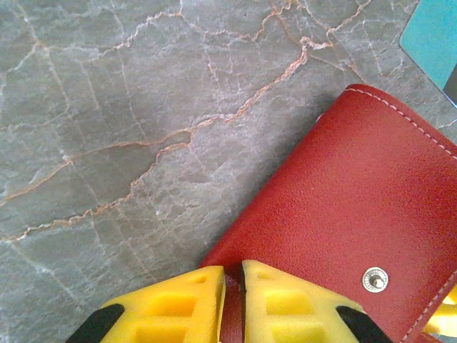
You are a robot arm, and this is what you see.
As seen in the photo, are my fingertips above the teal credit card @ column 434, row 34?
no
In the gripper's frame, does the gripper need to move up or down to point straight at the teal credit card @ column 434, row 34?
up
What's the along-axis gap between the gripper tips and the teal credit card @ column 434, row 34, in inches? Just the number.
2.8
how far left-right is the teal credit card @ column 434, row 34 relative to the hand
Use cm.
right 9.0
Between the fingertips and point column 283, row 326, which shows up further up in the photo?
the fingertips
